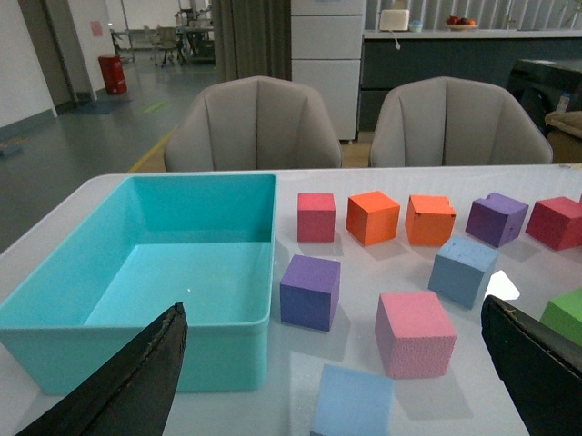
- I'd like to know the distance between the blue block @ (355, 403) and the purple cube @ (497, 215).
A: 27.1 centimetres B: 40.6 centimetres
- B: 40.6 centimetres
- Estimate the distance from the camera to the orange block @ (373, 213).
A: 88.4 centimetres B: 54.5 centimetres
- B: 54.5 centimetres
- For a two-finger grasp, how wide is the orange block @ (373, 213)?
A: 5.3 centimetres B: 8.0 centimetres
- B: 8.0 centimetres
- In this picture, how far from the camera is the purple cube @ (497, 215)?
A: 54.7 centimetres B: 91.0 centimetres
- A: 54.7 centimetres
